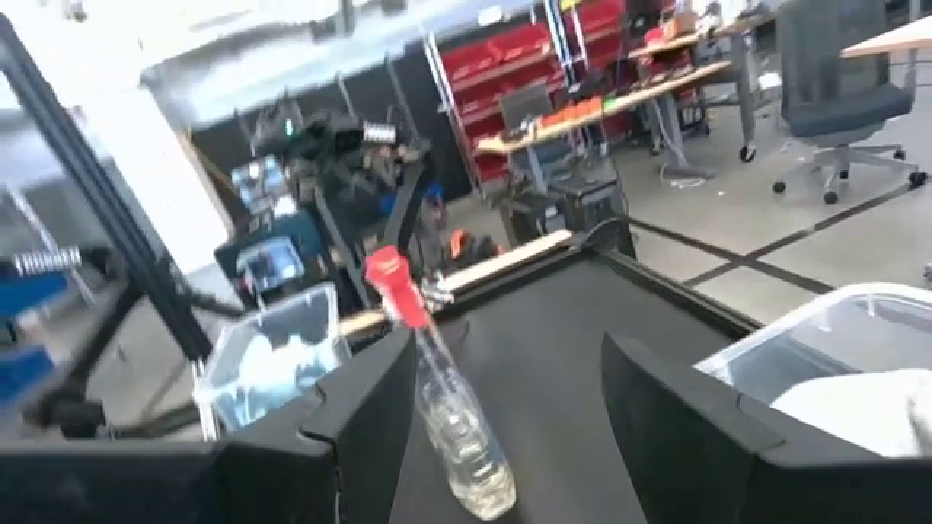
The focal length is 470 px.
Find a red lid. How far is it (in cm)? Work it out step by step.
Location: (386, 264)
Edges: (373, 253), (429, 320)
Size in pixels = sqrt((429 - 373)**2 + (320 - 253)**2) = 87 px
Physical size ~ 7.1 cm
Depth = focal length * physical size / size in pixels = 470 * 7.1 / 87 = 38.4 cm
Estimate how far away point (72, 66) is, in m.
3.919
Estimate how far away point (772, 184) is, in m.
2.991
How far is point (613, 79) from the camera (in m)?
3.650
